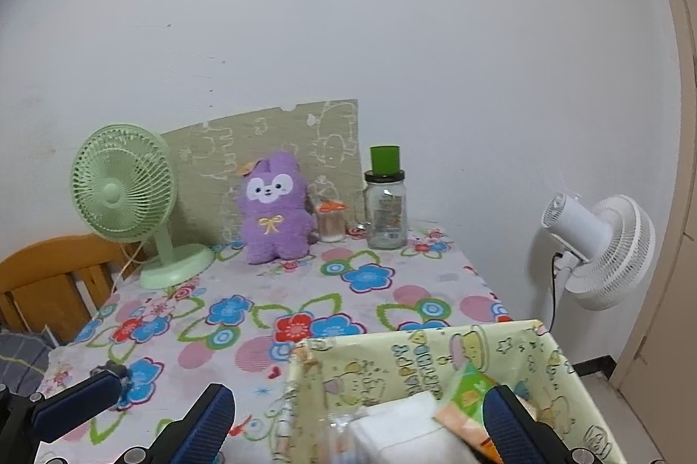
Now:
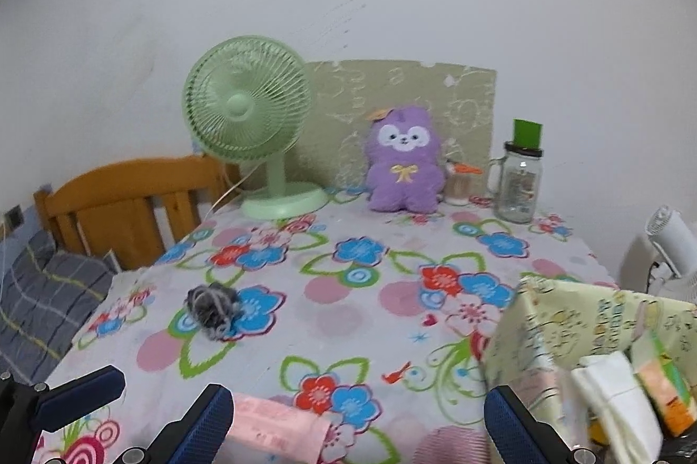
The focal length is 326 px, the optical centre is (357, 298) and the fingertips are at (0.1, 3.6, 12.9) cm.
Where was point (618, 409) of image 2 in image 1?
[391, 461]
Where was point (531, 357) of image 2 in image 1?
[278, 422]
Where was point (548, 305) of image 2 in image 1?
[334, 360]
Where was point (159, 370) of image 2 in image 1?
[77, 439]
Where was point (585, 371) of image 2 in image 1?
[359, 423]
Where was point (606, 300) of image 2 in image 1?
[400, 345]
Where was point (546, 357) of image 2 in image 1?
[283, 423]
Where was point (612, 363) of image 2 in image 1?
[403, 410]
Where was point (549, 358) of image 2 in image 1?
[287, 423]
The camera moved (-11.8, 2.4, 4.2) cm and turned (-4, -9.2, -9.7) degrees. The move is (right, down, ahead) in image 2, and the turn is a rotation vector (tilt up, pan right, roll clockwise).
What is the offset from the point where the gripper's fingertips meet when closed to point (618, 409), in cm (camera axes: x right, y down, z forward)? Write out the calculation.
Same point in image 1: (391, 461)
Lens distortion: too large to triangulate
Depth ~ 13.0 cm
Right of the camera ~ 14.6 cm
Down from the camera ~ 6.2 cm
From the fingertips = (right, down, depth) - fingertips = (14.6, 6.2, 13.0) - (0.1, 3.6, 12.9) = (14.5, 2.6, 0.1) cm
Would closing now pinch that exact spot? no
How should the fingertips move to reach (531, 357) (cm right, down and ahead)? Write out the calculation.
Same point in image 1: (278, 422)
Lens distortion: too large to triangulate
Depth ~ 15.0 cm
Right of the camera ~ 9.0 cm
Down from the camera ~ 3.1 cm
From the fingertips = (right, down, depth) - fingertips = (9.0, 3.1, 15.0) - (0.1, 3.6, 12.9) = (8.9, -0.5, 2.1) cm
Would closing now pinch that exact spot? no
